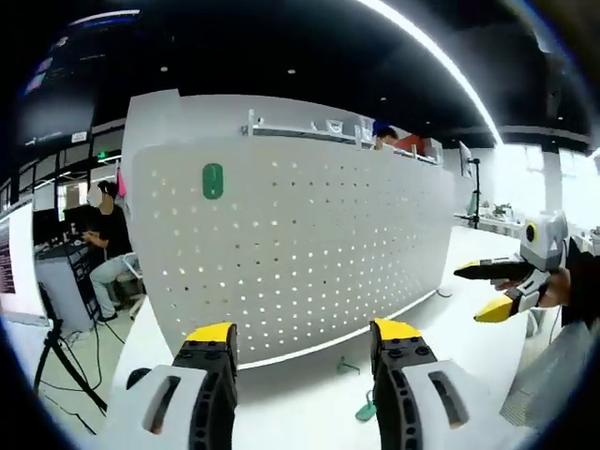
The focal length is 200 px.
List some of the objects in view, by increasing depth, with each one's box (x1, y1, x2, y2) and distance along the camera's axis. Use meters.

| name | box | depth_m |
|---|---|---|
| green plastic hook | [202, 163, 224, 200] | 0.216 |
| white pegboard | [131, 137, 453, 364] | 0.276 |
| green plastic hook | [337, 356, 360, 374] | 0.288 |

